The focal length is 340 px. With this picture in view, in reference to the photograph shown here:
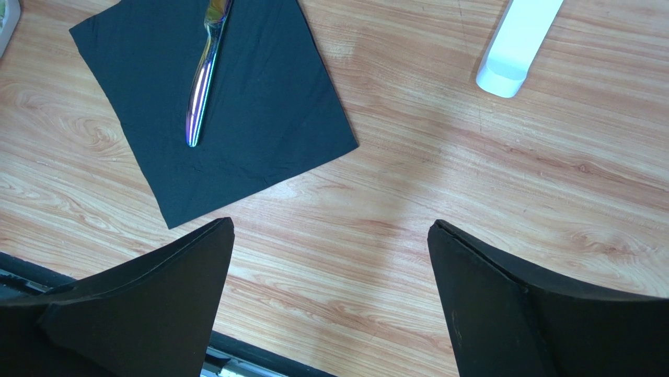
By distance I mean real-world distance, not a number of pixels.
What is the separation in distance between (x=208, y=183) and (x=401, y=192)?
17.5 centimetres

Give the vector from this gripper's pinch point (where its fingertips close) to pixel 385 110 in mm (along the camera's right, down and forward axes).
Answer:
(45, -79, 123)

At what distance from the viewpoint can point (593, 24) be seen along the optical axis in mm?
236

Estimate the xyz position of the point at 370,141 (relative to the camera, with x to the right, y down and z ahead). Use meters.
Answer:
(0.033, -0.038, 0.280)

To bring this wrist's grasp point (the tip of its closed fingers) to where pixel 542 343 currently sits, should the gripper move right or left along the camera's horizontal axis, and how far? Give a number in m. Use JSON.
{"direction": "right", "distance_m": 0.044}

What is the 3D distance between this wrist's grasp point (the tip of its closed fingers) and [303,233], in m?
0.161

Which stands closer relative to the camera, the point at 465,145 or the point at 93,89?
the point at 465,145

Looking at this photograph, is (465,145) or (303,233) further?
(303,233)

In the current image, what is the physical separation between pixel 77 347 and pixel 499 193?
0.917 ft

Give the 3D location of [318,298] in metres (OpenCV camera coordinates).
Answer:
(-0.012, 0.105, 0.319)

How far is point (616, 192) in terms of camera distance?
0.839 ft

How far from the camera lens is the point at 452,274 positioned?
4.67 inches

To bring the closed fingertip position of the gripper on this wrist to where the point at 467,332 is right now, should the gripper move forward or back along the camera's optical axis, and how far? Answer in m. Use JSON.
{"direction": "back", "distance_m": 0.044}

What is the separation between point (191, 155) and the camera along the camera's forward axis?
0.309 m

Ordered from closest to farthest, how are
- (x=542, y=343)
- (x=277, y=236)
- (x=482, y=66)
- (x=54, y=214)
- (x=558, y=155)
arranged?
(x=542, y=343) → (x=482, y=66) → (x=558, y=155) → (x=277, y=236) → (x=54, y=214)

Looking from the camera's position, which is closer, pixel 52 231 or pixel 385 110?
pixel 385 110

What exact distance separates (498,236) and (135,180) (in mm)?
336

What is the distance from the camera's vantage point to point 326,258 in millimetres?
308

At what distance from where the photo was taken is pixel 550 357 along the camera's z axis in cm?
6.6

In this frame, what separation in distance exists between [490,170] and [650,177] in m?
0.114

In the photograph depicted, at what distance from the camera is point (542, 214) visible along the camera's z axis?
0.880ft

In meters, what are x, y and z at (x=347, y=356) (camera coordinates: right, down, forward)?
(0.017, 0.165, 0.326)

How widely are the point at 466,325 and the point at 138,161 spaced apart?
318 mm

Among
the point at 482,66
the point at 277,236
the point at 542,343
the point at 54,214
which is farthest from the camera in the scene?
the point at 54,214

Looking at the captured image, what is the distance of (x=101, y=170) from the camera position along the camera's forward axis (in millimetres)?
330

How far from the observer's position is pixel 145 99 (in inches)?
12.02

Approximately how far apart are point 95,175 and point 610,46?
451mm
